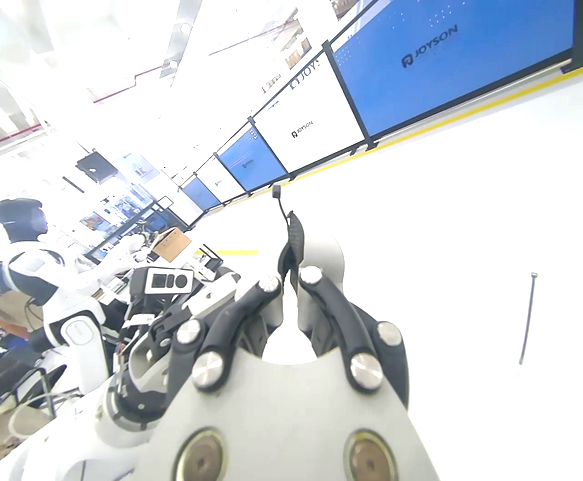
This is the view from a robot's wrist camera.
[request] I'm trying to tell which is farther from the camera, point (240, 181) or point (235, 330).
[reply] point (240, 181)
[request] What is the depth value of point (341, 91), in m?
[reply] 2.1
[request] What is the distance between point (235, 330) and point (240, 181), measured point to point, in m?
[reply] 4.2
